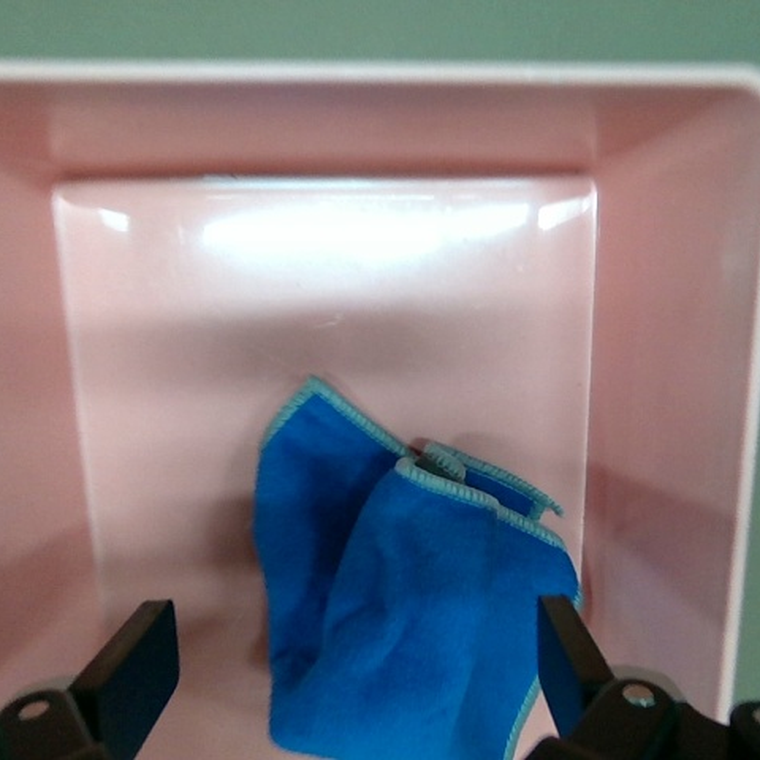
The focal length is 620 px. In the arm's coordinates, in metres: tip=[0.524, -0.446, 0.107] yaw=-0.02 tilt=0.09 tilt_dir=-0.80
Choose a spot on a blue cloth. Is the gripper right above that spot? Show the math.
Blue cloth: pixel (407, 577)
Spot straight below the gripper: (356, 486)
Error right in the picture ≈ 0.018 m
Error up in the picture ≈ -0.027 m
Picture right, in the arm's axes = (cos(yaw), sin(yaw)) = (cos(-0.02), sin(-0.02)) = (1.000, -0.020)
Picture up, in the arm's axes = (-sin(yaw), cos(yaw)) = (0.020, 1.000)
Move = error right × picture right + error up × picture up = 0.018 × (1.000, -0.020) + (-0.027) × (0.020, 1.000) = (0.017, -0.027) m
Target = tip + move = (0.524, -0.446) + (0.017, -0.027) = (0.541, -0.473) m
Length of the move = √(0.017² + (-0.027)²) = 0.032 m
Lined up (within 0.02 m)? 0.032 ≥ 0.02, so no
